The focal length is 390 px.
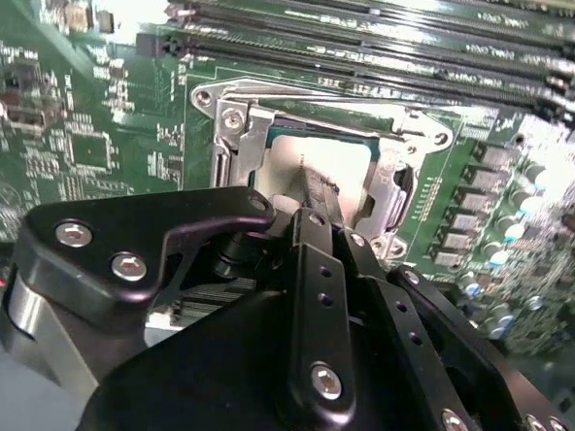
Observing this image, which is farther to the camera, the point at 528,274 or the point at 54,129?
the point at 528,274

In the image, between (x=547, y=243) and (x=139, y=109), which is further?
(x=547, y=243)

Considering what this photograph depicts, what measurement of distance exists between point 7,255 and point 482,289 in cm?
23.4

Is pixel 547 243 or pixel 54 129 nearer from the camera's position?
pixel 54 129

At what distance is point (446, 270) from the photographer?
0.631 ft

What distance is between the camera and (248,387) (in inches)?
2.58

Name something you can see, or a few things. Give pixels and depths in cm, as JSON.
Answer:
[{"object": "silvery-grey square cpu", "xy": [355, 162], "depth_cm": 15.2}]

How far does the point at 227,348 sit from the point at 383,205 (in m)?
0.105

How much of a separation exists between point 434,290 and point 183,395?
91 mm

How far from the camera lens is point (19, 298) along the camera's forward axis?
0.072 meters

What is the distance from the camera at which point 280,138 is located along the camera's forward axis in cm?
14.7

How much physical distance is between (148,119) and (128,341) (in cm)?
10.4

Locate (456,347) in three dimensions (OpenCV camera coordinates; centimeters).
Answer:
(4.6, 3.6, 10.5)

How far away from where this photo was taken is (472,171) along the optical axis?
15.8 cm

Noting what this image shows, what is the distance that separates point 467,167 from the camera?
0.531ft

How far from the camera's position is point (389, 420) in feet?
0.235

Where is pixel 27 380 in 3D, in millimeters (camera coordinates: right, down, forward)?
(-115, 73, 168)

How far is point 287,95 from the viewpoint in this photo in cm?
14.4
